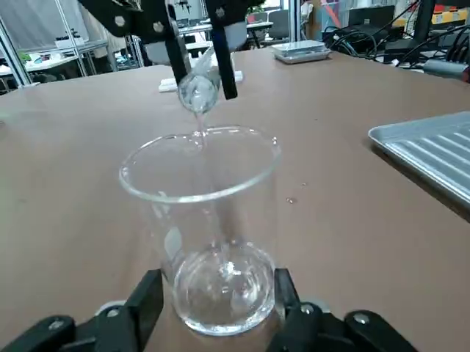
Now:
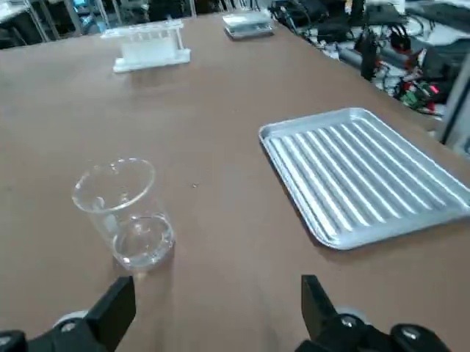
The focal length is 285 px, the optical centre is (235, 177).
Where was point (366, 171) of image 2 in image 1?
out of view
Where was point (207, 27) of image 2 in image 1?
[253, 57]
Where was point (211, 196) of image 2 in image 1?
[326, 213]
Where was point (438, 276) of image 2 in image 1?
out of view
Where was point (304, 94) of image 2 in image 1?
[401, 101]
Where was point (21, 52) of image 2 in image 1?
[65, 82]
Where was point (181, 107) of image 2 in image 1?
[244, 116]
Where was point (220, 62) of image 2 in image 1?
[279, 80]
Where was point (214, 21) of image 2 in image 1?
[259, 54]
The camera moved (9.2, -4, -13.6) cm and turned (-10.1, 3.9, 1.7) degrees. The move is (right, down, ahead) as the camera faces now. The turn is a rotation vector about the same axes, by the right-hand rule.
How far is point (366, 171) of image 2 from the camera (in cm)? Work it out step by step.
In image 1: out of view, so can't triangulate
Depth by eye ≈ 38.4 cm
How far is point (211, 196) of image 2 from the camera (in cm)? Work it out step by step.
In image 1: (326, 213)
Lens distortion: small
Without the rotation = (326, 213) rotated by (10.1, -3.9, -1.7) degrees = (305, 160)
Disparity in x = 305 − 211 = 94 px
Pixels from centre = 305 − 235 = 70 px
Depth = (focal length × move right − pixels from centre × move ahead) ÷ disparity = (285 × 9.2 − 70 × (-13.6)) ÷ 94 = (2622 − (-952)) ÷ 94 = 3574 ÷ 94 = 38.0 cm
